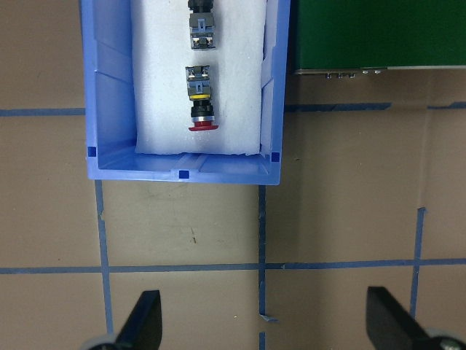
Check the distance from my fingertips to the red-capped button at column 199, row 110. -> 299 millimeters
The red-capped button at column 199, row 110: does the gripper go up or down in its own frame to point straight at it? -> up
